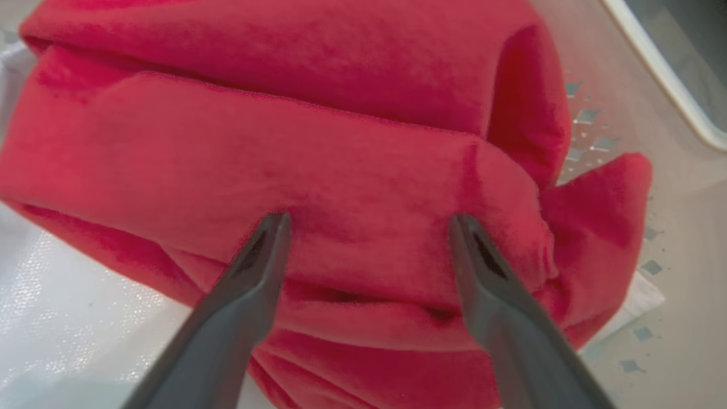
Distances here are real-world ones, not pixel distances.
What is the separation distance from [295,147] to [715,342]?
6.02 inches

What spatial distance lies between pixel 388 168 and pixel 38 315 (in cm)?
14.5

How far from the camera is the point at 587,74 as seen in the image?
14.4 cm

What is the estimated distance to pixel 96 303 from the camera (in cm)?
15.7

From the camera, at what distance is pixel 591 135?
0.16m

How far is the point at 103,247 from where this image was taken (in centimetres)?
11.4

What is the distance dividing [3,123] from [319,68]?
0.323 feet

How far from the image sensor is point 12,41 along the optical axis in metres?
0.11

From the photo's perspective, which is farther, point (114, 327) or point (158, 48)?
point (114, 327)

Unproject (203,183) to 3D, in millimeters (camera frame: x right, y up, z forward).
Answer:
(-40, 5, 101)

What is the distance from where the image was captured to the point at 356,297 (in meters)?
0.11

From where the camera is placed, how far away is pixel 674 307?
0.486 feet

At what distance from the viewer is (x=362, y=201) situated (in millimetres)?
103

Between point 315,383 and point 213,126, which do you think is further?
point 315,383

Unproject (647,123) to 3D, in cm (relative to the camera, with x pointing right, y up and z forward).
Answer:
(9.9, 2.8, 13.8)

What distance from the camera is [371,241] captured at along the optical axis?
10.6cm

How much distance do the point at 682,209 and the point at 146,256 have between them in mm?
180

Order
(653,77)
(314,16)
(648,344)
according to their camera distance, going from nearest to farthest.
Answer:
(314,16), (653,77), (648,344)

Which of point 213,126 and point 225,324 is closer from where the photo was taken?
point 225,324

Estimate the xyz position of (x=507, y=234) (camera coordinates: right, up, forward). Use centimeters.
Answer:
(3.8, -0.8, 10.5)

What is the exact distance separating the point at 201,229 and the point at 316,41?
0.06 meters

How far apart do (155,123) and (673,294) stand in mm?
186

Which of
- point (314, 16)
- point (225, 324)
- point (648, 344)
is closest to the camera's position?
point (225, 324)
